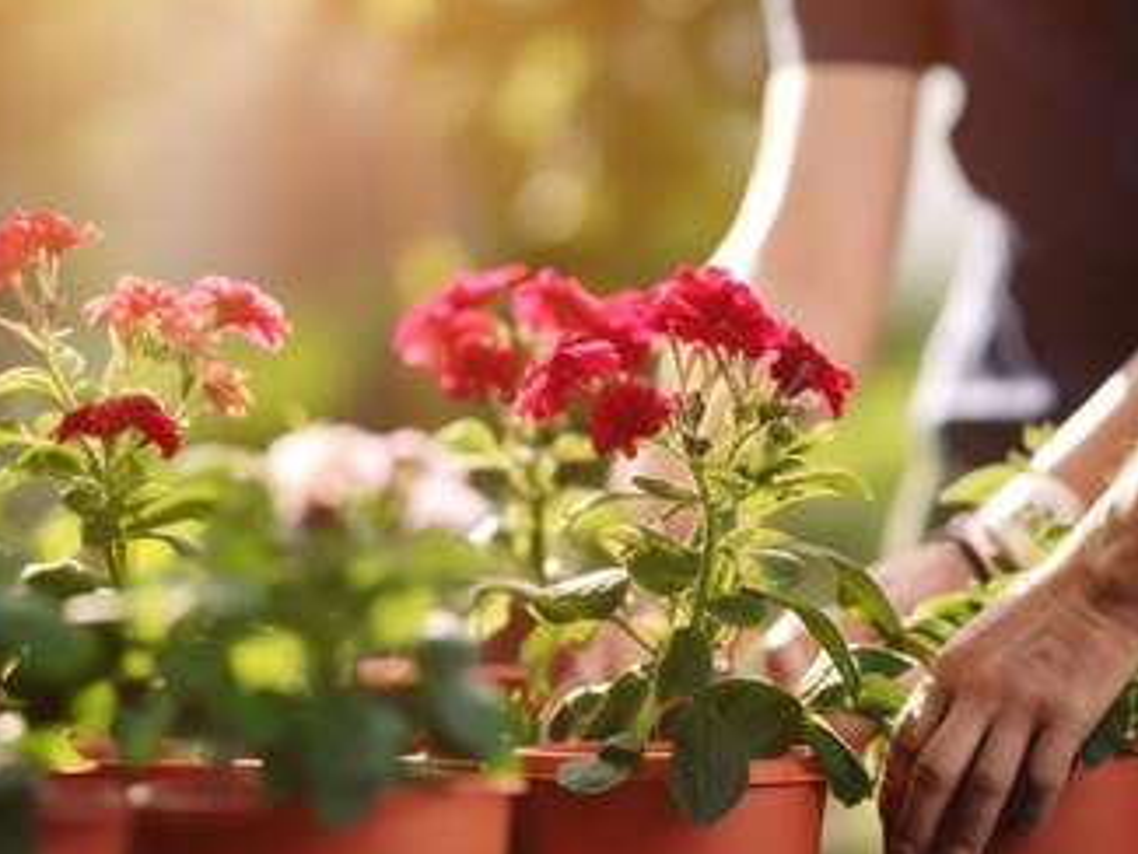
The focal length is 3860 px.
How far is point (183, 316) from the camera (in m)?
1.64
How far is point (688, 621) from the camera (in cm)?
164.1
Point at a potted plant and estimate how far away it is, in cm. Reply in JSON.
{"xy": [103, 505], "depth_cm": 161.2}
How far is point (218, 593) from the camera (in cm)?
133.4
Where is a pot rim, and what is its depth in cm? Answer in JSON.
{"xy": [660, 764], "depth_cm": 155.7}
